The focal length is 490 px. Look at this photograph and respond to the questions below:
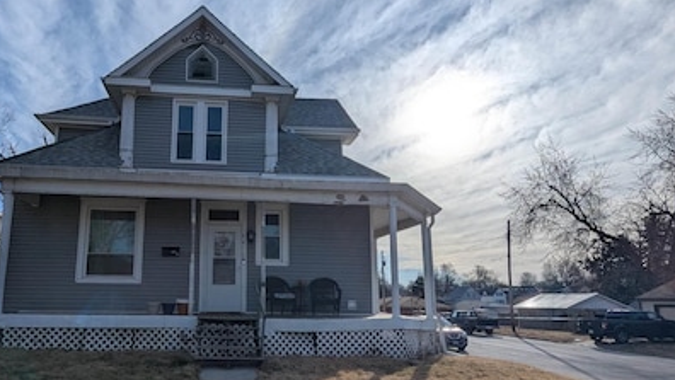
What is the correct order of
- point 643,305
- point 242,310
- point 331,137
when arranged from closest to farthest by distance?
point 242,310 < point 331,137 < point 643,305

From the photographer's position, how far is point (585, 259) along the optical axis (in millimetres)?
45941

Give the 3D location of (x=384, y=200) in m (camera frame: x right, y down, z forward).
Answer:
(0.95, 0.25, 11.21)

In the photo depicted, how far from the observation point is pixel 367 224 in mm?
12802

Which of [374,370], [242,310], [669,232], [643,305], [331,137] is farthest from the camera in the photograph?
[669,232]

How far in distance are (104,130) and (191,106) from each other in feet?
8.04

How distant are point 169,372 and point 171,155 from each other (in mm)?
6090

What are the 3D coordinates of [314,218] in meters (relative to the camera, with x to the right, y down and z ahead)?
(-0.65, 0.75, 12.45)

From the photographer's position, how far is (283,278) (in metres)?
11.8

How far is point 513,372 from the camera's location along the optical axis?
10.7 metres

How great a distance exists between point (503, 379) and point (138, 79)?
10414 millimetres

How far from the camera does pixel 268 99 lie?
1288 cm

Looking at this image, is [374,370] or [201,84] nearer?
[374,370]

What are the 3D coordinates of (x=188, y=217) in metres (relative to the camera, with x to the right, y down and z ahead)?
(-3.63, 0.66, 11.46)

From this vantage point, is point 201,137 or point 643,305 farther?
point 643,305

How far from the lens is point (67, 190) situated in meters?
9.22

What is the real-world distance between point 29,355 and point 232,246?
5.15 metres

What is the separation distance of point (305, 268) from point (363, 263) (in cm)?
151

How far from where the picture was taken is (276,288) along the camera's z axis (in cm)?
1149

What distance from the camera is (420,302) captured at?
39813 millimetres

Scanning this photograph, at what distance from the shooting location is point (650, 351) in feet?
79.3

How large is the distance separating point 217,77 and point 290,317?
6484mm

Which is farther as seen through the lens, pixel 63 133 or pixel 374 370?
pixel 63 133
